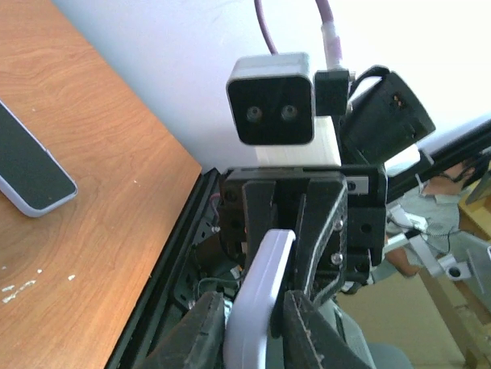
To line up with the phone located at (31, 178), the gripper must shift left.
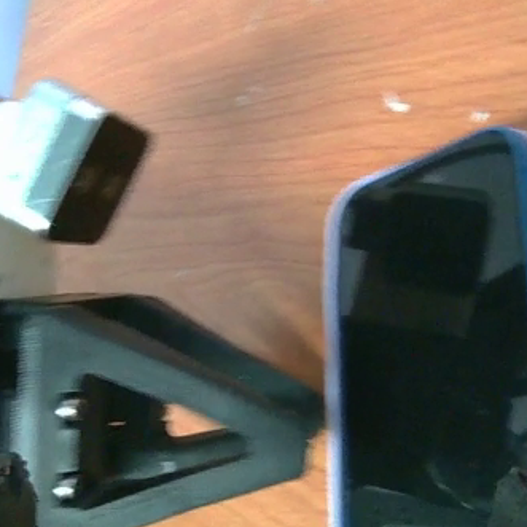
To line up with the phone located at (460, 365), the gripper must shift right.
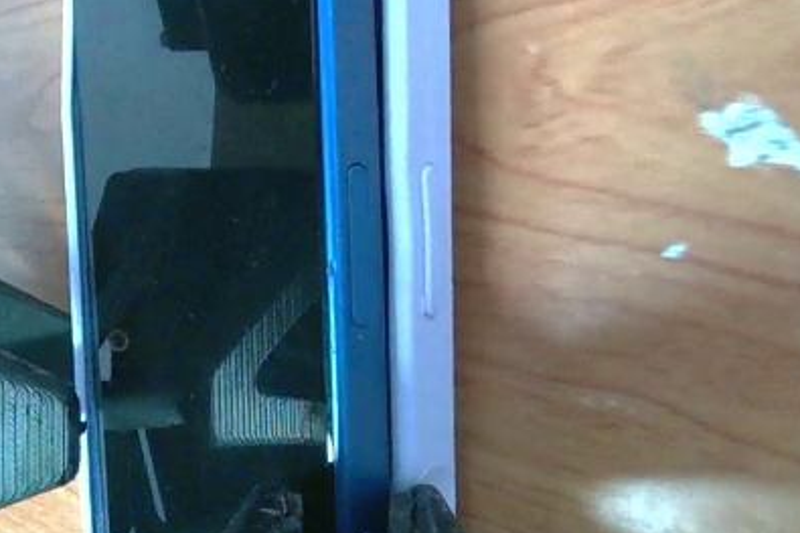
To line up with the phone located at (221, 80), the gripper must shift left.
